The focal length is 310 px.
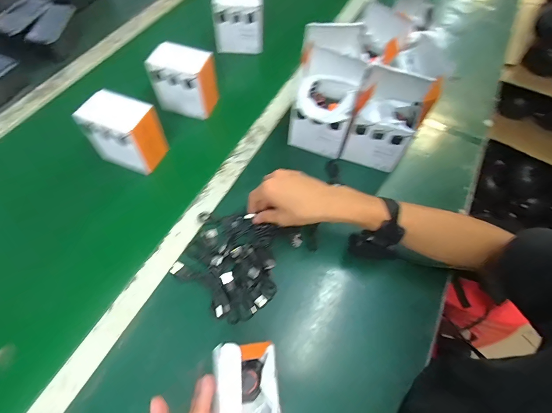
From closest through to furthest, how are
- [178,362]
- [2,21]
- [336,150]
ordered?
1. [178,362]
2. [336,150]
3. [2,21]

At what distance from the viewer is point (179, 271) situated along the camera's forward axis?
46.2 centimetres

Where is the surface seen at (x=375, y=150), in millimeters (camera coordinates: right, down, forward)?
(176, -100, 549)

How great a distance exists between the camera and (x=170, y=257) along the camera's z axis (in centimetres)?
47.5

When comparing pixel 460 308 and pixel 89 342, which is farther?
pixel 460 308

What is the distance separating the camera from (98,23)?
848mm

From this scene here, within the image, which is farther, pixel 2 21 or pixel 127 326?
pixel 2 21

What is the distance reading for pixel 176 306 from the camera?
0.440 metres

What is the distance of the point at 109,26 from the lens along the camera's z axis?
2.870 feet

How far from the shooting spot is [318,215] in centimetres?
42.9

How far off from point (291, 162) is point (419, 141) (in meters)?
0.271

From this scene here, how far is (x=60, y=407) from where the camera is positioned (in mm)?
378

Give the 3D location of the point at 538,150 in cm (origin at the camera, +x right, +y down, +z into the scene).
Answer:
(80.2, -17.1, 94.7)

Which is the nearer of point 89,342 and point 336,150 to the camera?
point 89,342

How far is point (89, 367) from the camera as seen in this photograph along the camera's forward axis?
0.400 meters

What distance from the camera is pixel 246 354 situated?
32.4 centimetres

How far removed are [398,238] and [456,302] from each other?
447mm

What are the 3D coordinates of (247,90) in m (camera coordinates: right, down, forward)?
(-0.077, -0.312, 0.834)

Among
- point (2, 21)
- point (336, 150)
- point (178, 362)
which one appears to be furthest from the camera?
point (2, 21)

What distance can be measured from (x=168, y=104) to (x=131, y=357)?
1.474ft

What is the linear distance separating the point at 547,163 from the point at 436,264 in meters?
0.798

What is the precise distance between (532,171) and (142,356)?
3.762 ft

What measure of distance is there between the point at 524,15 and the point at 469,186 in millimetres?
589
